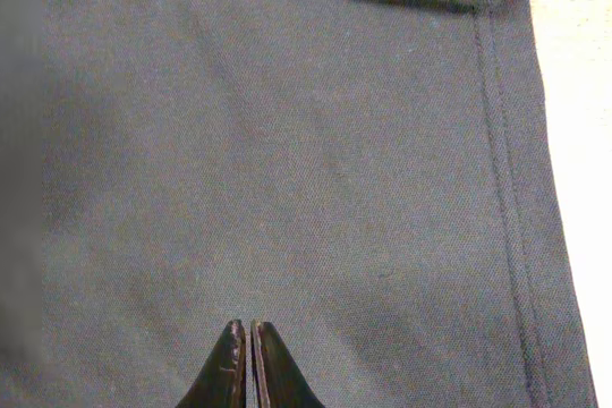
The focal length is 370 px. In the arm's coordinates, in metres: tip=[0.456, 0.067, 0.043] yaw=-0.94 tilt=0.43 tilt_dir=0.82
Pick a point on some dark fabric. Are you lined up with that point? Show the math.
Dark fabric: pixel (193, 163)
Where the gripper would land: (267, 288)
Offset right in the picture ≈ -0.031 m
Offset up in the picture ≈ 0.050 m
Picture right, in the arm's axes = (cos(yaw), sin(yaw)) = (cos(-0.94), sin(-0.94)) = (0.590, -0.808)
Picture up, in the arm's axes = (-sin(yaw), cos(yaw)) = (0.808, 0.590)
Move = offset right × picture right + offset up × picture up = -0.031 × (0.590, -0.808) + 0.050 × (0.808, 0.590) = (0.022, 0.055) m
Goal = tip + move = (0.456, 0.067) + (0.022, 0.055) = (0.478, 0.122) m
Length of the move = √(0.022² + 0.055²) = 0.059 m
Lined up (within 0.02 m)? 0.059 ≥ 0.02, so no
